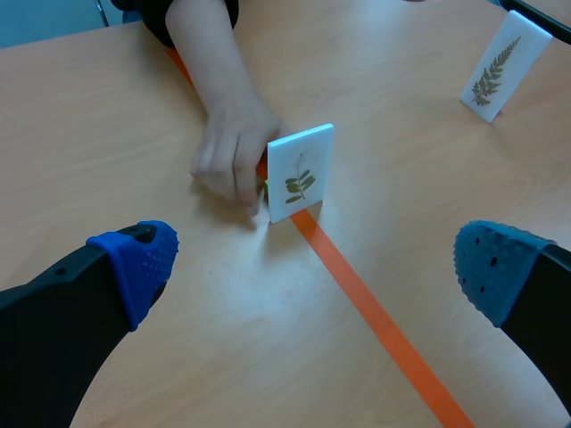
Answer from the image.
[INFO] depth order the point at (415, 412) vs the point at (288, 261) - farther: point at (288, 261)
[INFO] viewer distance to the point at (314, 294) (millimetres): 295
[INFO] measured distance the point at (314, 294) to the point at (415, 300) (millimetres): 86
